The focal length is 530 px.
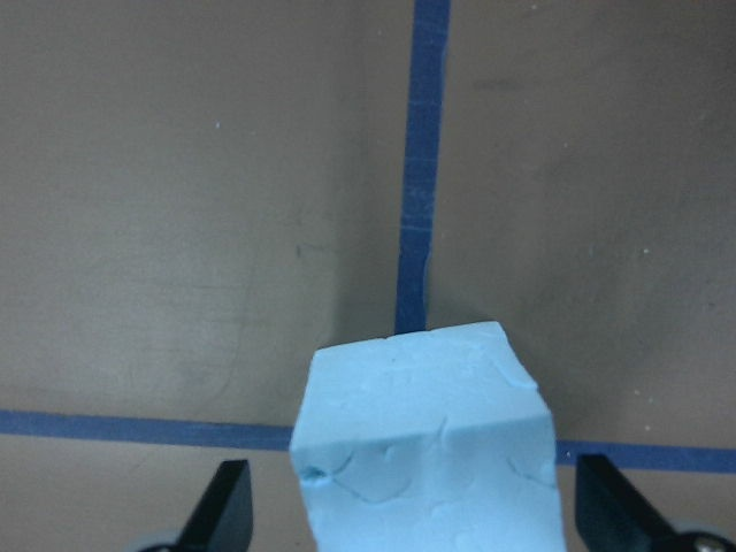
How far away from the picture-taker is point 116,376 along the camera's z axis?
0.183 meters

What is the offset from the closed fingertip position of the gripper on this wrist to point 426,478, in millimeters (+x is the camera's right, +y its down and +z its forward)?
(1, -12, -39)

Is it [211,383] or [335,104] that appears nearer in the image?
[335,104]

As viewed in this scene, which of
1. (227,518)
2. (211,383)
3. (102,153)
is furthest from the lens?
(211,383)

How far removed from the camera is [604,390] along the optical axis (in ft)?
0.589

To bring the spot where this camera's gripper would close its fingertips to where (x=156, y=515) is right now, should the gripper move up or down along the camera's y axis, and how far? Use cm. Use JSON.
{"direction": "down", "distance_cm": 3.2}

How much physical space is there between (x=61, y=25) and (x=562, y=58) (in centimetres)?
14.4

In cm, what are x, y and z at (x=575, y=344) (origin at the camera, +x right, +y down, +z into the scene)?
(6.7, 2.2, 17.5)

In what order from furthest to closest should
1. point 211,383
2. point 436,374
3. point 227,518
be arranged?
1. point 211,383
2. point 436,374
3. point 227,518

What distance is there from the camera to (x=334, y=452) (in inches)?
4.75

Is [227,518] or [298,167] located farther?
[298,167]

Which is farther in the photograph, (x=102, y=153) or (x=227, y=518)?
(x=102, y=153)

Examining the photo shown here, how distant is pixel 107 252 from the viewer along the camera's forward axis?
171 millimetres

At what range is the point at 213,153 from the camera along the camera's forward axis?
0.162m

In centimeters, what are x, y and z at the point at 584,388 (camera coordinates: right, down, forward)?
(7.2, 3.8, 17.9)

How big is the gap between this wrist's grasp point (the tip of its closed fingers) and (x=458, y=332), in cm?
4.3

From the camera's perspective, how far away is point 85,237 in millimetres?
170

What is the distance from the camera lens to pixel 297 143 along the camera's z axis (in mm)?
160

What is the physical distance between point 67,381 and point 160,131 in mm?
93

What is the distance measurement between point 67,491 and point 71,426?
28 mm

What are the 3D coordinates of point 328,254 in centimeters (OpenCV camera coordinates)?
(-1.3, -0.7, 16.9)

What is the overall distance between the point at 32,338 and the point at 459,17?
0.170 meters

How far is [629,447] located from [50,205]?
0.208m

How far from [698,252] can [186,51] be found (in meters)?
0.166

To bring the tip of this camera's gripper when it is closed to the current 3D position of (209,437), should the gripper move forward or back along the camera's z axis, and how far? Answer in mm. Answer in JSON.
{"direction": "forward", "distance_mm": 29}

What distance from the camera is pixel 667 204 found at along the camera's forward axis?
16.2 centimetres

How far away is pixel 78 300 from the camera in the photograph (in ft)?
0.578
